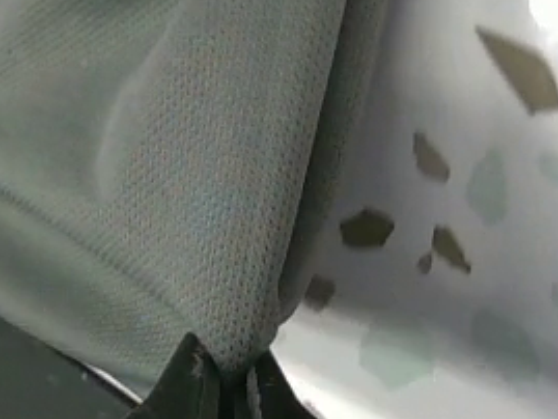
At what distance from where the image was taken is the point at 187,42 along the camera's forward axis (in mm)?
139

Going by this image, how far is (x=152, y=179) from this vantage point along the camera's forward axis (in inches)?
5.76

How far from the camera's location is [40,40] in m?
0.192

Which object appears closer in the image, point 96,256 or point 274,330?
point 274,330

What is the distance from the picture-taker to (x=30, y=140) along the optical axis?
20.0 cm

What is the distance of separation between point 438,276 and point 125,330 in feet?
0.230

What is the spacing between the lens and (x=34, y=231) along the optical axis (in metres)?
0.206

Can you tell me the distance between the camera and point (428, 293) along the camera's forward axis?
0.531 ft

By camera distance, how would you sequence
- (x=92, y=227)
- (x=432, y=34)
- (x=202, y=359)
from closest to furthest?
(x=202, y=359), (x=432, y=34), (x=92, y=227)

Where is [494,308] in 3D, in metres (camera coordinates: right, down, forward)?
(0.040, 0.018, 0.152)

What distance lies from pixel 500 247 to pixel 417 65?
0.036 metres

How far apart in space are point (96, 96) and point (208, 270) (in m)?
0.067

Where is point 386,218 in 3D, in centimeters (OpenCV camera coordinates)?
(2.1, 0.2, 16.2)

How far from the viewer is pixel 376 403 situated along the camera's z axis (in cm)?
18.2

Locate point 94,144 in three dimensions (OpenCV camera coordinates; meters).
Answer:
(-0.042, -0.015, 0.184)

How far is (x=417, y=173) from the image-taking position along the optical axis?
6.04 inches

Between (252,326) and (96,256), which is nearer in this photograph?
(252,326)

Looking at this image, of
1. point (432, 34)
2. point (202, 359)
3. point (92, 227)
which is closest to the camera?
point (202, 359)

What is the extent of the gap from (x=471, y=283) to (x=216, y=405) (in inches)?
2.67

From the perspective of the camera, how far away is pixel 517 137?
13.8 cm

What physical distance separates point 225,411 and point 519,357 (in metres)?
0.069

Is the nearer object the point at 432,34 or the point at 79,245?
the point at 432,34

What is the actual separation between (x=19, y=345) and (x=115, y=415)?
0.168 ft
